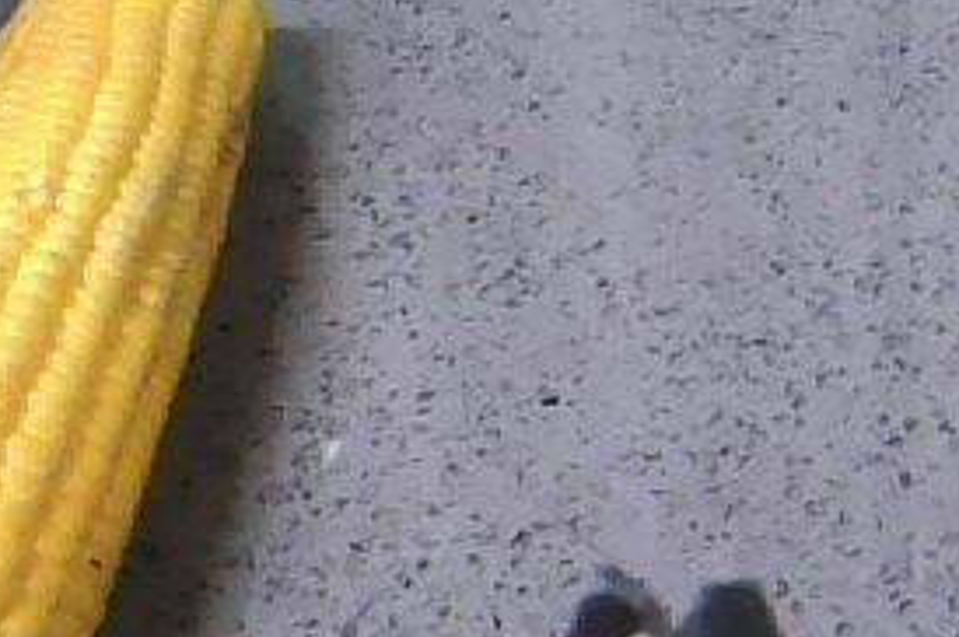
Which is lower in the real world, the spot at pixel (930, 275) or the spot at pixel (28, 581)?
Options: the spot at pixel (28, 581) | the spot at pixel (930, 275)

the spot at pixel (930, 275)

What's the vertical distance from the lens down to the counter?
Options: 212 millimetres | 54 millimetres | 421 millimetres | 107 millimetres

212 millimetres

